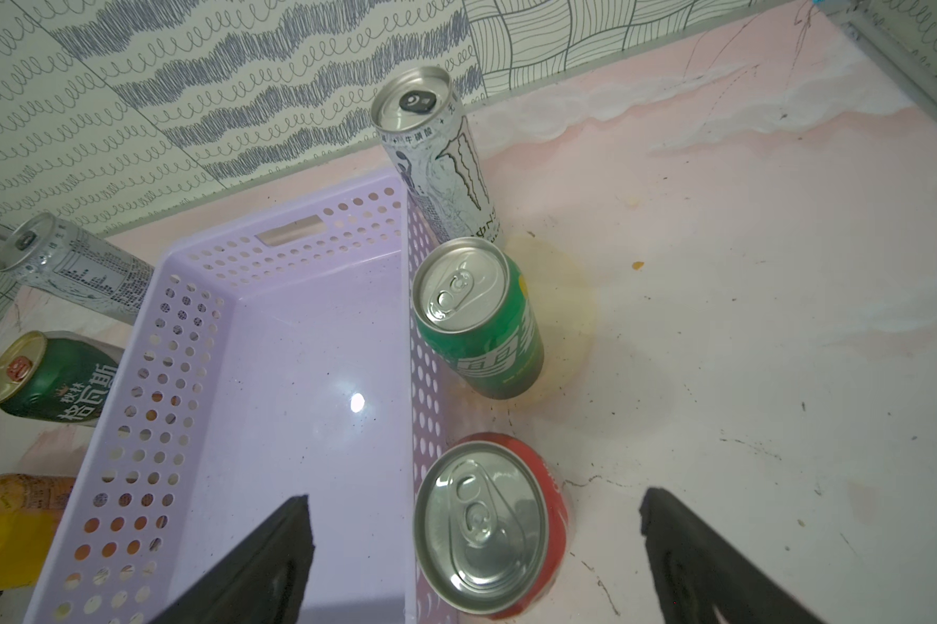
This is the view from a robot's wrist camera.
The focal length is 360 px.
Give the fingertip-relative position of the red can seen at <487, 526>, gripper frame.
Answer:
0.4 cm right, 4.2 cm down, 2.5 cm forward
